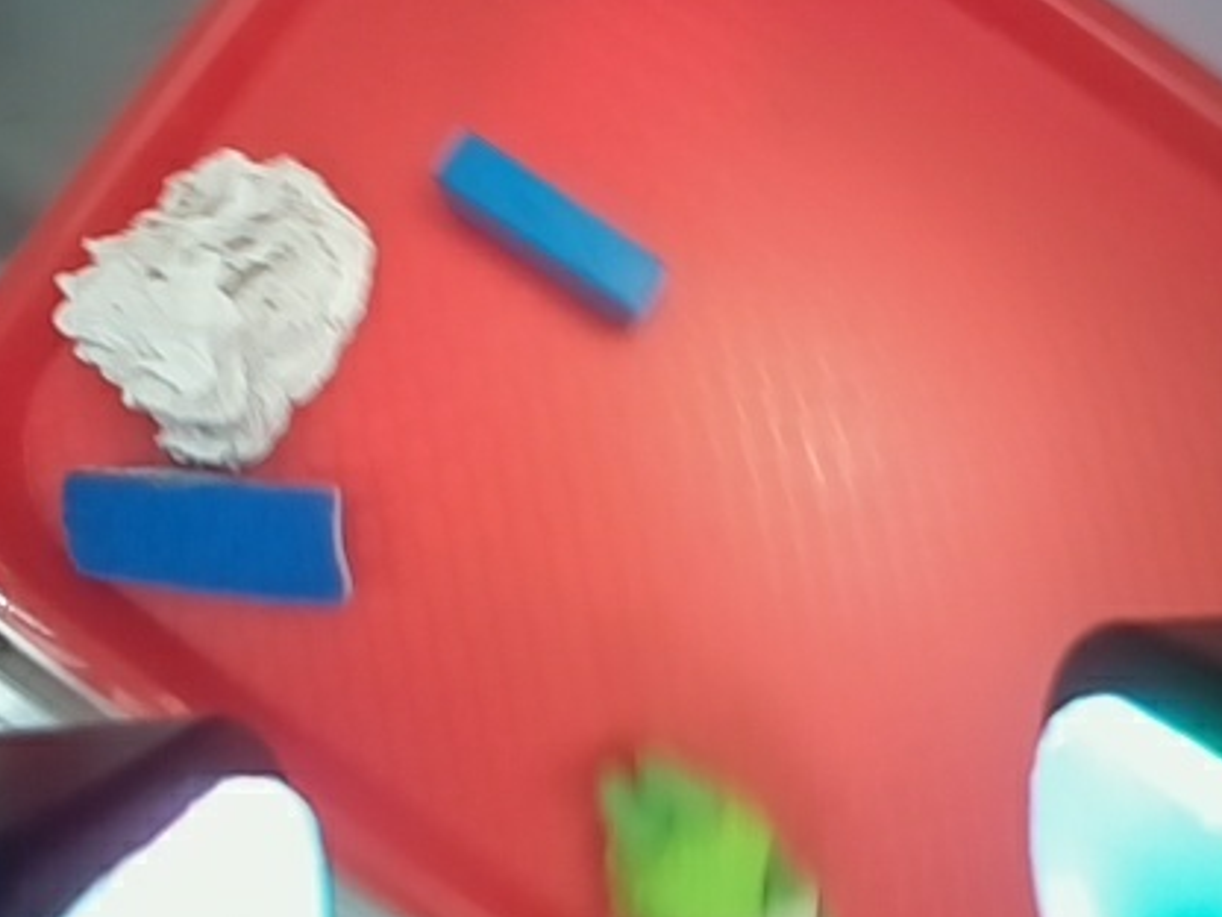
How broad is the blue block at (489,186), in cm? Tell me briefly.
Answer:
The real-world width of the blue block at (489,186) is close to 1.7 cm.
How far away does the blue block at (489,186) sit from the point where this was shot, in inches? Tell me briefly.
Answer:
Measured from the camera, the blue block at (489,186) is 9.0 in away.
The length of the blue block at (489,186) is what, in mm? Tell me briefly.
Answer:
End to end, the blue block at (489,186) spans about 60 mm.
